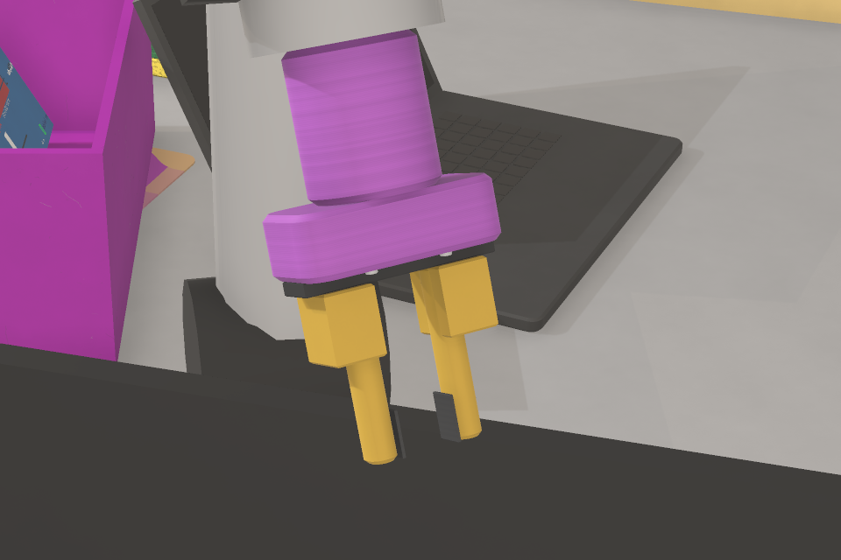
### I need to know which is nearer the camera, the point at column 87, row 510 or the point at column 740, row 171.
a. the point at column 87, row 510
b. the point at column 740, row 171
a.

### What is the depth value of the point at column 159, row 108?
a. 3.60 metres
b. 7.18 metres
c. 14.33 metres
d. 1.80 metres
d.

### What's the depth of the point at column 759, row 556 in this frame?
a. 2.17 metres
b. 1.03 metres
b.

